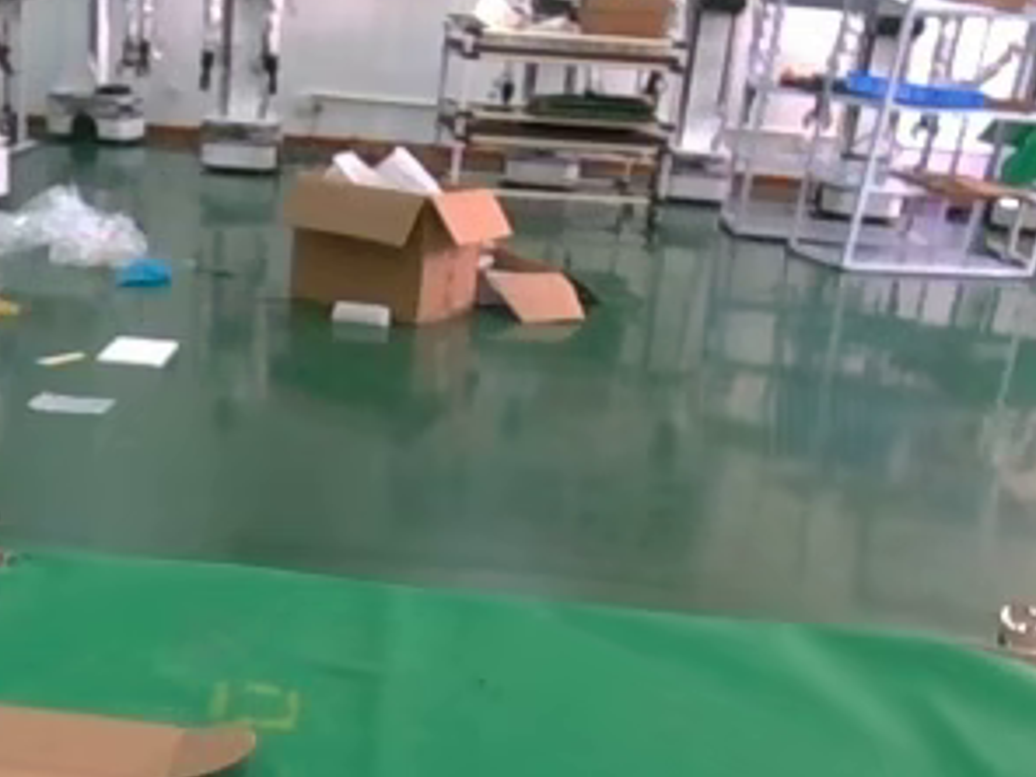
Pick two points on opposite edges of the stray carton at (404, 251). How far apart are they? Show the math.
Real size ≈ 55.4 cm
Endpoints: (296, 242), (477, 258)
Size in pixels = √((477 - 296)² + (258 - 242)²) = 182 px
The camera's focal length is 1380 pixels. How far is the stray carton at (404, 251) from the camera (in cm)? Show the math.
Depth = focal length × real size / size in pixels = 1380 × 55.4 / 182 = 420.1 cm
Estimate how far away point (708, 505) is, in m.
3.087
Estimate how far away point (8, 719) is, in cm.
59.8
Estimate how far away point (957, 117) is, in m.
5.066
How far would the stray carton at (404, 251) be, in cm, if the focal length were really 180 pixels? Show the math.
Depth = focal length × real size / size in pixels = 180 × 55.4 / 182 = 54.8 cm
